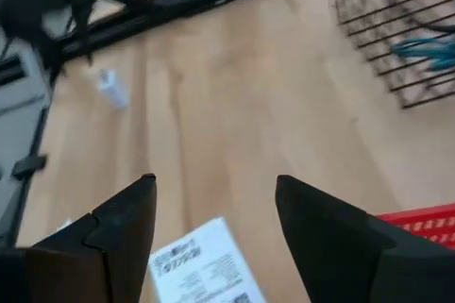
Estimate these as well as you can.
> Hey, is the red basket at 450,224 within 10 centimetres of your fingertips right now? (yes/no)
No.
